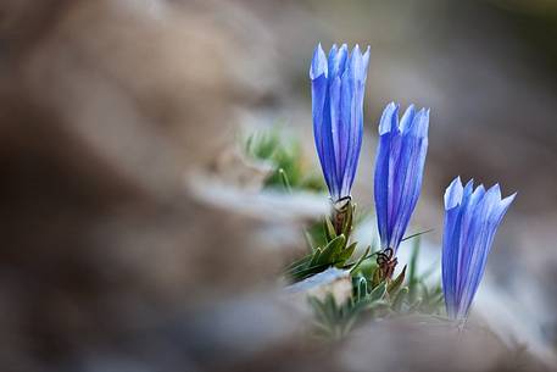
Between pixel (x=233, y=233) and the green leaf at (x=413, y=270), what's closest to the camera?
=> Pixel (x=233, y=233).
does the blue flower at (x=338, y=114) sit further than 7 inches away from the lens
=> Yes.
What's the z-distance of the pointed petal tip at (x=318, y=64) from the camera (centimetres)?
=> 26.3 centimetres.
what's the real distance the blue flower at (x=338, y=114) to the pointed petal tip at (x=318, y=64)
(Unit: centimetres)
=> 1.1 centimetres.
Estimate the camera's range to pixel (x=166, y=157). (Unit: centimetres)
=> 27.2 centimetres.
